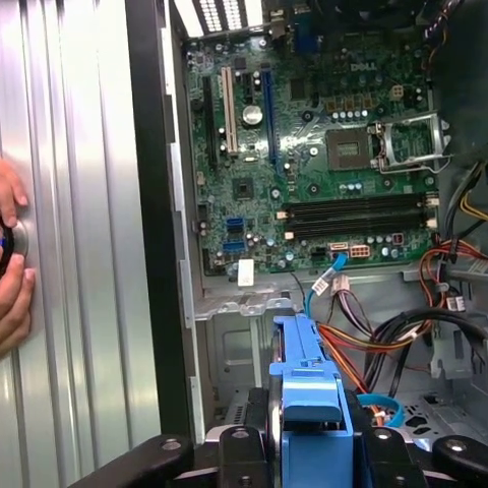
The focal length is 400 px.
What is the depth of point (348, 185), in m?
0.402
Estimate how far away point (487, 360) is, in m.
0.264
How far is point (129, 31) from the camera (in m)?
0.253
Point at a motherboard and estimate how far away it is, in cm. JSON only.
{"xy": [295, 190], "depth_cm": 40.8}
